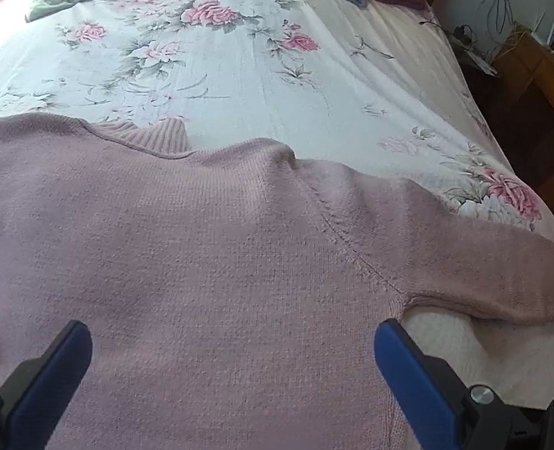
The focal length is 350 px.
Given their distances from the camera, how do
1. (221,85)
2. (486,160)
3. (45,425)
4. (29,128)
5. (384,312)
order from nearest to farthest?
1. (45,425)
2. (384,312)
3. (29,128)
4. (486,160)
5. (221,85)

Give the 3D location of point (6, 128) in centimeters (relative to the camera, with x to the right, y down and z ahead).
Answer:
(-27.7, -10.4, 26.5)

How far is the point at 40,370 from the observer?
0.226ft

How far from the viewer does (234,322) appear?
211 mm

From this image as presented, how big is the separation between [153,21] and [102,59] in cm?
19.6

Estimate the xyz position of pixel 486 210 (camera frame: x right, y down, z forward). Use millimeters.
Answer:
(266, -19, 378)

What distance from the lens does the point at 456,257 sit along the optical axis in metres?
0.324

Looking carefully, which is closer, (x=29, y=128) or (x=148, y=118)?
(x=29, y=128)

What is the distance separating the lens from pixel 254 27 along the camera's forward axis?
73.7 cm

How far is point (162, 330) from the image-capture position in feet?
0.666

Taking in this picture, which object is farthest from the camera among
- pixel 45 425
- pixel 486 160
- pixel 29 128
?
pixel 486 160

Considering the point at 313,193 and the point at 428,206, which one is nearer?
the point at 313,193

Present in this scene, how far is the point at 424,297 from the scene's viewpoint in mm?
246

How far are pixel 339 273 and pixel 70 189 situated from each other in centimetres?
22.1

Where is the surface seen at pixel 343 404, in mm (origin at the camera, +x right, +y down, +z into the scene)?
(42, 106, 182)

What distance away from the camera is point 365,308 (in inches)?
8.92

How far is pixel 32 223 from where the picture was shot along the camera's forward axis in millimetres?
220

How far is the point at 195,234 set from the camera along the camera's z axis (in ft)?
0.800

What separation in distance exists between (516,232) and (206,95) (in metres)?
0.534

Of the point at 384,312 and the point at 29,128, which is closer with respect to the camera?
the point at 384,312

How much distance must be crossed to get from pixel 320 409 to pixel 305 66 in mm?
677

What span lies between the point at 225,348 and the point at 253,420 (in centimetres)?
4.8

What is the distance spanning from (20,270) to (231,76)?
54.0 centimetres
